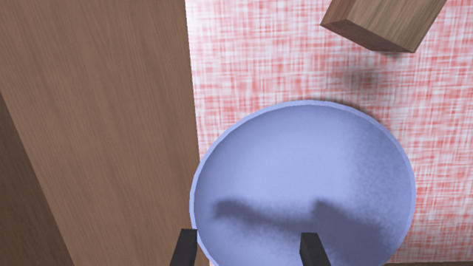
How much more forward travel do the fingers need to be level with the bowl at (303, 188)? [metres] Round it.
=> Approx. 0.06 m.
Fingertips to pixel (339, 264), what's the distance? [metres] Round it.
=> I'd put it at 0.10 m.
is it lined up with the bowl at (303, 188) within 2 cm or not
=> no
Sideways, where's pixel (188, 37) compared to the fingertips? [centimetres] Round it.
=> 4 cm to the left, more or less.
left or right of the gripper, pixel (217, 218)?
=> Left, judging by the image.
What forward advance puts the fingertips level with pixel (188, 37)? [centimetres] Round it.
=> 6 cm in the pointing direction.
